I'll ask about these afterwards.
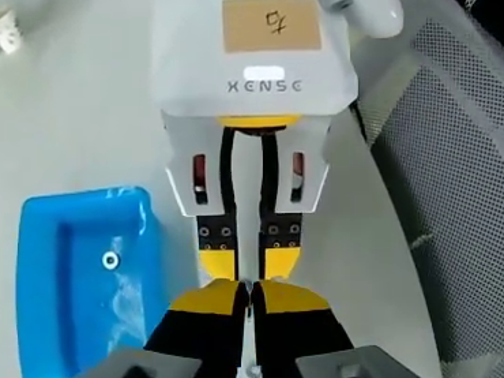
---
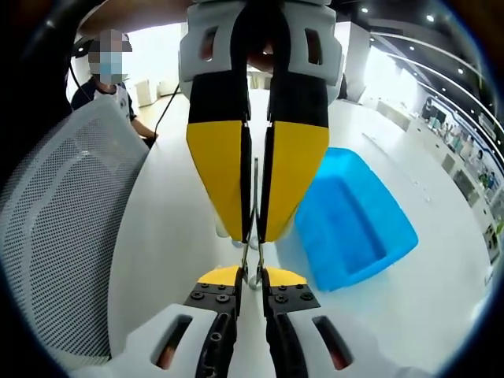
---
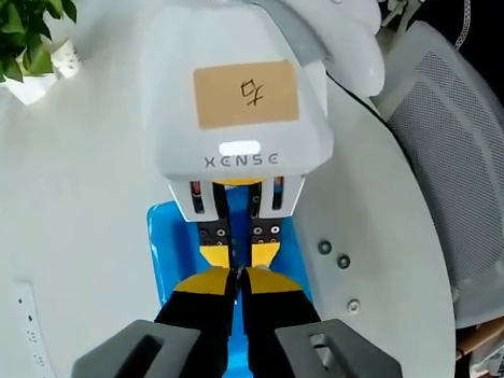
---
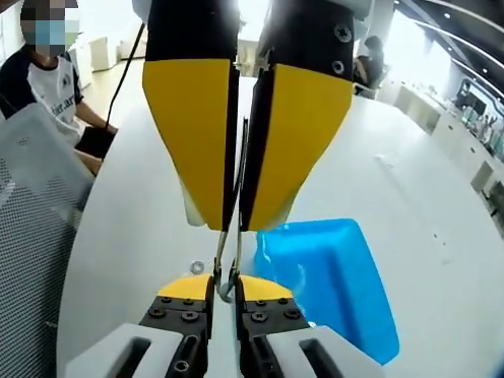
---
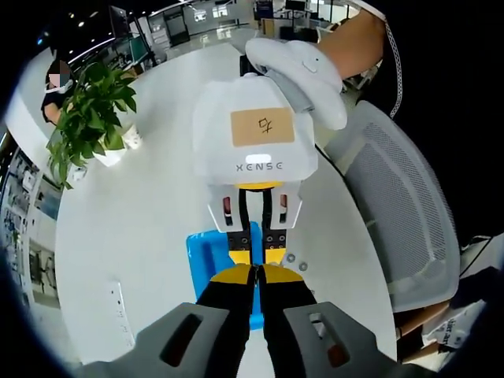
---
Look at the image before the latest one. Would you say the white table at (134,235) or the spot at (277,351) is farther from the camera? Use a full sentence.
Between the white table at (134,235) and the spot at (277,351), the one lying at greater depth is the white table at (134,235).
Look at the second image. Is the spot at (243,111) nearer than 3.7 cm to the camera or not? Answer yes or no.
No
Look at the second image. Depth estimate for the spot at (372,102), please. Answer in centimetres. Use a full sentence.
The distance between the lens and the spot at (372,102) is 211.4 cm.
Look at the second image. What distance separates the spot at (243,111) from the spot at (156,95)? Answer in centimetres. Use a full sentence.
A straight line from the spot at (243,111) to the spot at (156,95) would be 468.1 cm long.
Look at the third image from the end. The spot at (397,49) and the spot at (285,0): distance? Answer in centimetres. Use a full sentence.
The 3D distance between the spot at (397,49) and the spot at (285,0) comes to 33.5 cm.
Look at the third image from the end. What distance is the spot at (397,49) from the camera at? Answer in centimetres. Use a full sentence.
The range from the camera to the spot at (397,49) is 24.4 cm.
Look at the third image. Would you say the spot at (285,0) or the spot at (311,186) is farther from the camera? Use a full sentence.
Of the two, the spot at (285,0) and the spot at (311,186), the farther is the spot at (311,186).
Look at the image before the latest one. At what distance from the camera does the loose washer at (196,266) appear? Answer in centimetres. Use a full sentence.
The range from the camera to the loose washer at (196,266) is 21.4 cm.
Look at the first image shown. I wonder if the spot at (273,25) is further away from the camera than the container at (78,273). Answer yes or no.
No
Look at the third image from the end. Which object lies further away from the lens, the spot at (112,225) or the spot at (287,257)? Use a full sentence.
Of the spot at (112,225) and the spot at (287,257), the one with the larger depth is the spot at (112,225).
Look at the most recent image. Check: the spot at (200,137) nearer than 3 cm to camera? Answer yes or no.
No
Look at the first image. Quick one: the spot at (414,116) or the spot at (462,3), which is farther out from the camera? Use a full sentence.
As for the spot at (462,3) and the spot at (414,116), the farther away is the spot at (414,116).
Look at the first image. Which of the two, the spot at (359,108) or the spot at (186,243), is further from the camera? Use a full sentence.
Looking at the spot at (359,108) and the spot at (186,243), the one further back is the spot at (359,108).
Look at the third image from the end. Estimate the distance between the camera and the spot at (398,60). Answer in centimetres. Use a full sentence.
Relative to the camera, the spot at (398,60) sits at a depth of 25.5 cm.
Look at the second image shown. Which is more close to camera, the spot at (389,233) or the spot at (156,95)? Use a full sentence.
Of the spot at (389,233) and the spot at (156,95), the lower depth value goes to the spot at (389,233).
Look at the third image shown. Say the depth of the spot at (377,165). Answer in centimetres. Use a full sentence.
Relative to the camera, the spot at (377,165) sits at a depth of 26.7 cm.
